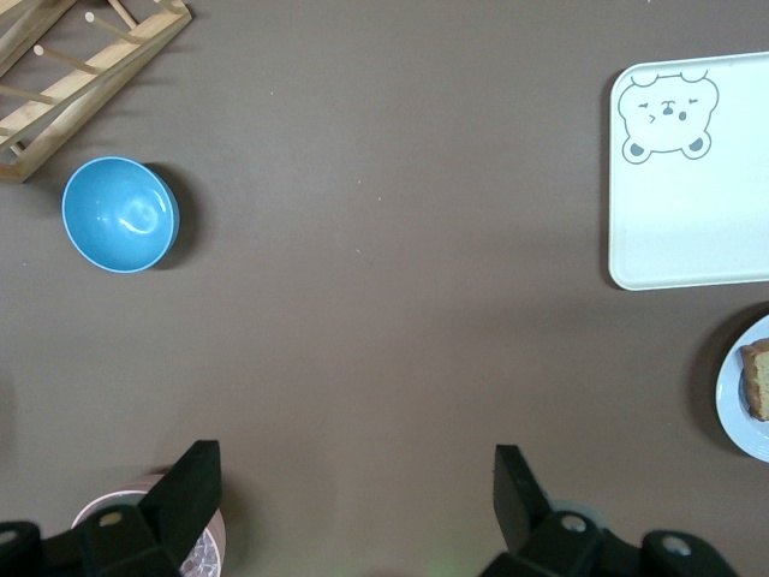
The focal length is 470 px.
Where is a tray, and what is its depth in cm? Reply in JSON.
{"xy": [690, 119], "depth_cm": 55.4}
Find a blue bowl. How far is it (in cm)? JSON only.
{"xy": [118, 207], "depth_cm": 58.3}
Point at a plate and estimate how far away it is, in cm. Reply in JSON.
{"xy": [749, 433], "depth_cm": 59.9}
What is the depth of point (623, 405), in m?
0.63
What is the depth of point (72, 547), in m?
0.10
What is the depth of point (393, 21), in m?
0.55
